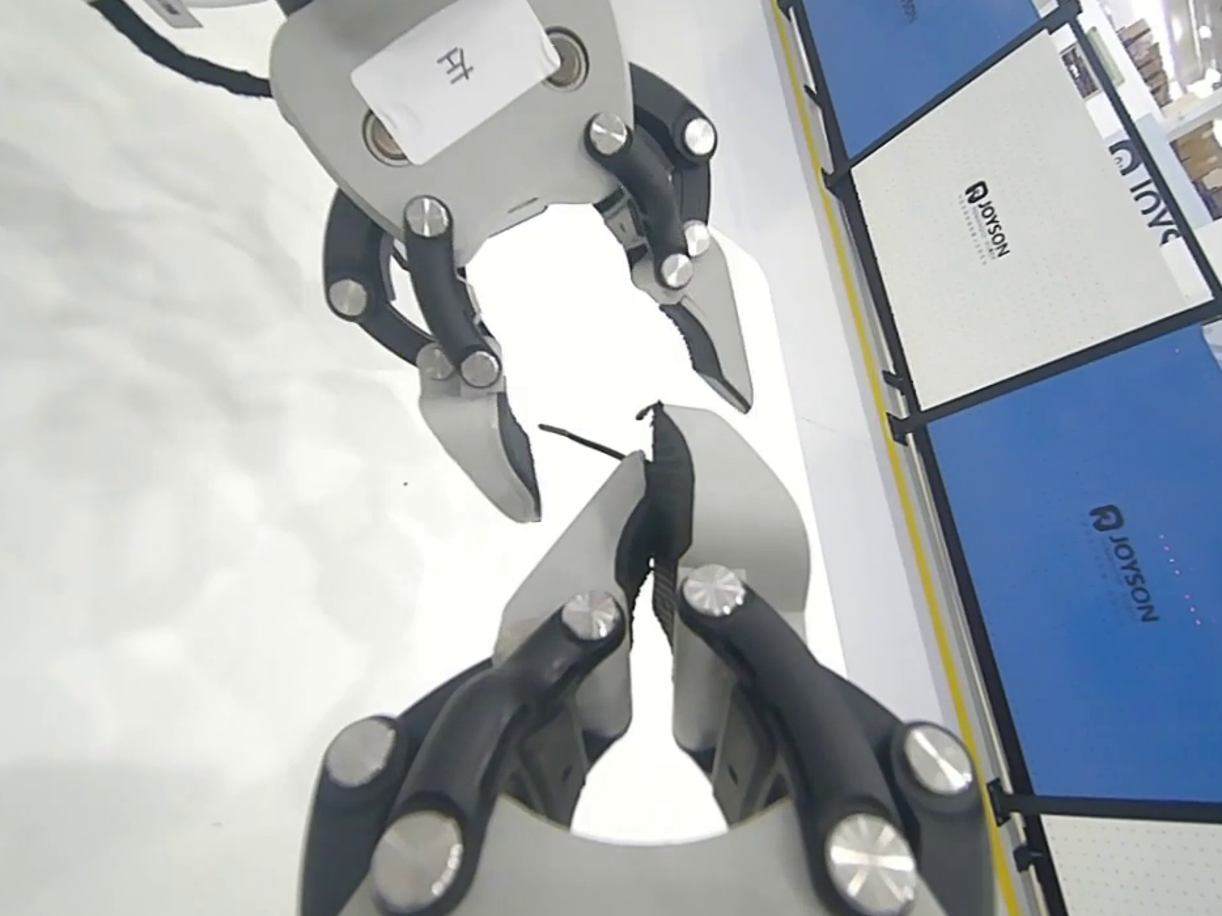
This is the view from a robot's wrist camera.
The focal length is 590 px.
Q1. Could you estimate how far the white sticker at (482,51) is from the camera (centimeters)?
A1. 11.8 centimeters

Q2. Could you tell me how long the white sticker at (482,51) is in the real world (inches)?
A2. 1.5 inches

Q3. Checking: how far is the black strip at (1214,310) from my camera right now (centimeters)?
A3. 186.9 centimeters

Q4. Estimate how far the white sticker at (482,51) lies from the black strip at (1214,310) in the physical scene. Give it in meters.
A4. 2.530 meters

